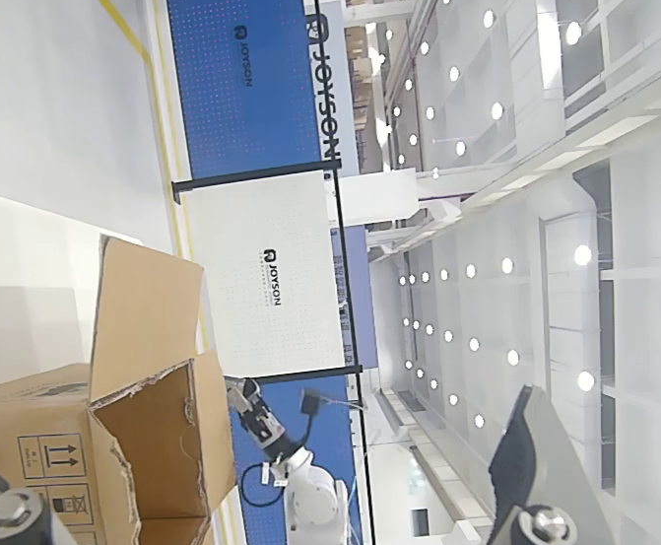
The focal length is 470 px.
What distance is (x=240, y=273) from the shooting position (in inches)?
129.75

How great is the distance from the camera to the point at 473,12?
19.975ft

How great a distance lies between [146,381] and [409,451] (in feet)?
21.988

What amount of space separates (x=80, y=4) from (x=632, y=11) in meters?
4.091

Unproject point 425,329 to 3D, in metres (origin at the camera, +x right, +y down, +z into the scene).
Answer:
(1.447, 0.874, 7.341)

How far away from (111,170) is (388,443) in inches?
213.49

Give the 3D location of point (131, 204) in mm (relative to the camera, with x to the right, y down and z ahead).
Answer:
(-1055, -363, 2543)

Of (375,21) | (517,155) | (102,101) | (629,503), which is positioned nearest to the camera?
(102,101)

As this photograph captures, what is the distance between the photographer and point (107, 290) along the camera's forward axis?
1.050 ft

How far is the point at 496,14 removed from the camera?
5.694 metres

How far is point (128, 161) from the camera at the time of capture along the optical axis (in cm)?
259.8

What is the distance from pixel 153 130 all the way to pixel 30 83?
138.3 cm

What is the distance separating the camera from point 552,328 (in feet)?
17.681

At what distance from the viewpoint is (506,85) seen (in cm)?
578.2

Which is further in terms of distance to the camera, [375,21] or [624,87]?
[375,21]

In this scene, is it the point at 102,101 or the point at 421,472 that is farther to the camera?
the point at 421,472

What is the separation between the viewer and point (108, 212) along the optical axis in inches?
87.51

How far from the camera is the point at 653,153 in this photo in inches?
168.00

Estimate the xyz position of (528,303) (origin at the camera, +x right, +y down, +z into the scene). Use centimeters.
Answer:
(235.6, 36.9, 582.8)

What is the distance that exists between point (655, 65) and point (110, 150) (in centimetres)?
394.0

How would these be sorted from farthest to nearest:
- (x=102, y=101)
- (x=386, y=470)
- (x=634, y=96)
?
1. (x=386, y=470)
2. (x=634, y=96)
3. (x=102, y=101)

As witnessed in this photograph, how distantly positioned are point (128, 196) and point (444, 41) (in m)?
5.433

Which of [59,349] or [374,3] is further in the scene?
[374,3]
